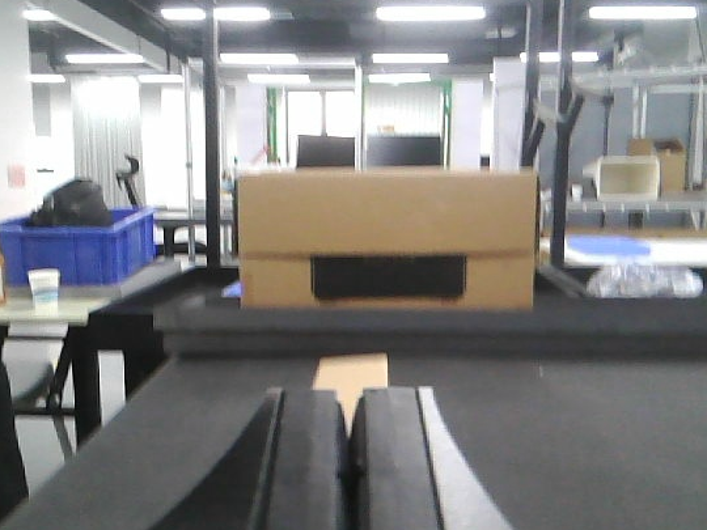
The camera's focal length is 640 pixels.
Q1. For this image, determine the depth of the surface at (499, 369). Use a full sentence.
A1. The surface at (499, 369) has a depth from the camera of 94.9 centimeters.

Q2. Need to know how much deeper the surface at (413, 268) is than the surface at (139, 529). Use a full sentence.
A2. With the surface at (139, 529) set to zero depth, the surface at (413, 268) sits at 45.8 centimeters.

Q3. How far into the scene is the surface at (227, 357), counting from the camera? Use a full sentence.
A3. From the viewpoint of this photo, the surface at (227, 357) is 101.8 centimeters away.

Q4. What depth does the camera see the surface at (495, 513) at? Use a full sentence.
A4. The surface at (495, 513) appears at a camera distance of 8.0 centimeters.

Q5. If you stretched a string from the surface at (139, 529) straight to the surface at (227, 357), how long would it be? Use a full sentence.
A5. The estimated distance from the surface at (227, 357) to the surface at (139, 529) is 46.8 centimeters.

Q6. How far into the scene is the surface at (276, 276), counting from the camera? Use a full sentence.
A6. Measured from the camera, the surface at (276, 276) is 100.9 centimeters away.

